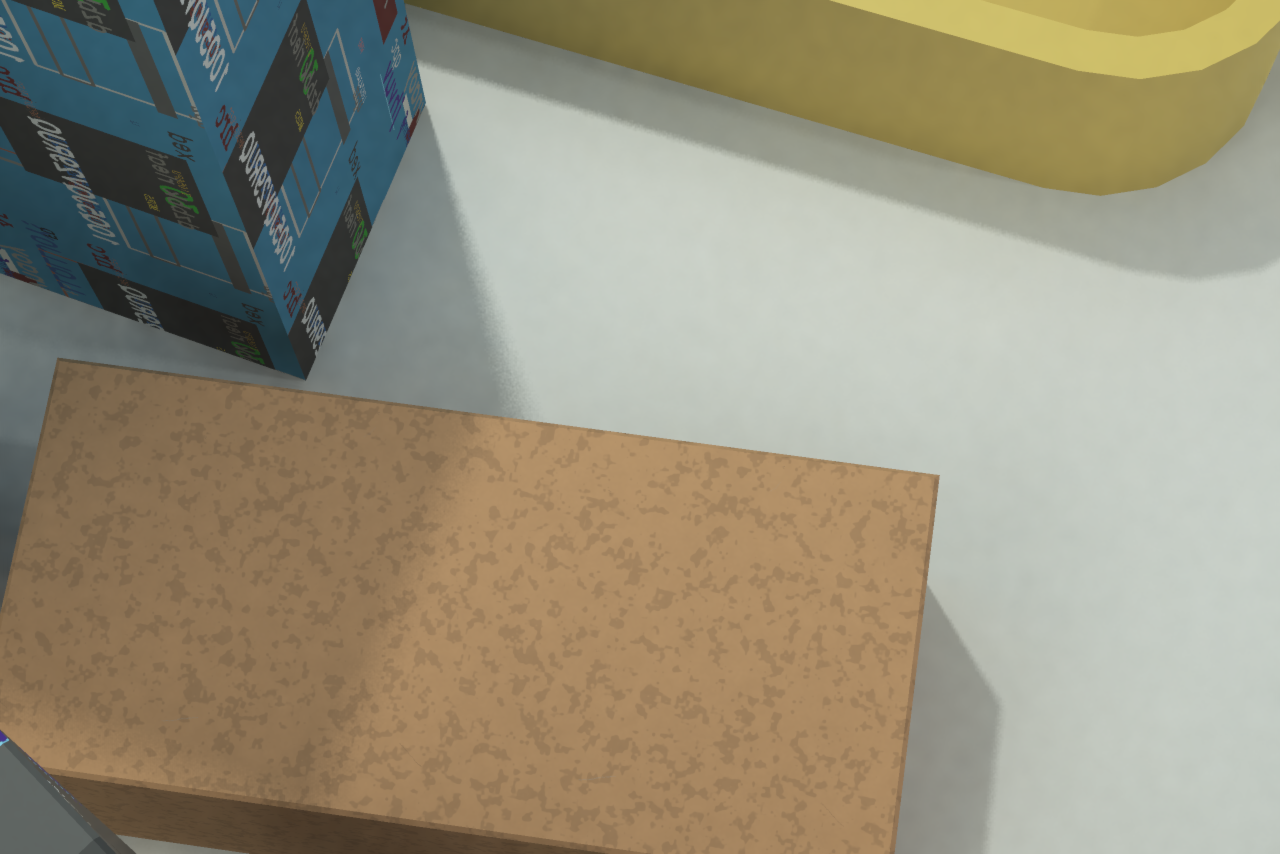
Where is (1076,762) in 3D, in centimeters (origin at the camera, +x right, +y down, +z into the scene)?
(7.6, 5.8, 49.8)

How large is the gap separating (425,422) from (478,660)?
0.133 feet

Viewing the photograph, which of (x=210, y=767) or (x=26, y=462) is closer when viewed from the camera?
(x=210, y=767)

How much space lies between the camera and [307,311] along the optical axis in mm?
507

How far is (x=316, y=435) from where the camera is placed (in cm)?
46.2

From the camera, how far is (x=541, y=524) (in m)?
0.46

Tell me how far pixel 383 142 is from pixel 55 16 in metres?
0.13

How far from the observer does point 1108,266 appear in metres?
0.53

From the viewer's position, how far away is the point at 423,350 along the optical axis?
0.52 meters

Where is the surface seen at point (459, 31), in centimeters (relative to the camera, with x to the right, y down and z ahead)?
(-3.4, -7.5, 54.5)

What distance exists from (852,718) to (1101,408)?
10.1cm

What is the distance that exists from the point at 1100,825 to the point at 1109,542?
5.1 cm

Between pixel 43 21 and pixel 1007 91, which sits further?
pixel 1007 91

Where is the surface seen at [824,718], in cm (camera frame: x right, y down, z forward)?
(2.9, 4.5, 44.5)

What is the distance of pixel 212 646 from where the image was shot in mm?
451

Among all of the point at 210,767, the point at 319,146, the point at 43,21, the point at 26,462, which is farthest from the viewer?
the point at 26,462

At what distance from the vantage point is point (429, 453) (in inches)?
18.12

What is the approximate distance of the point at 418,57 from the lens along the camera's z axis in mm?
543

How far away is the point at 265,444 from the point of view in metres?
0.46

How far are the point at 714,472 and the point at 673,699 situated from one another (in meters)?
0.04

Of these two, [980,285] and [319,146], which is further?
[980,285]

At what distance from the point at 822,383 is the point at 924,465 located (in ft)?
0.08

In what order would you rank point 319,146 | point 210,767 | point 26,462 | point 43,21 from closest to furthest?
point 43,21, point 210,767, point 319,146, point 26,462
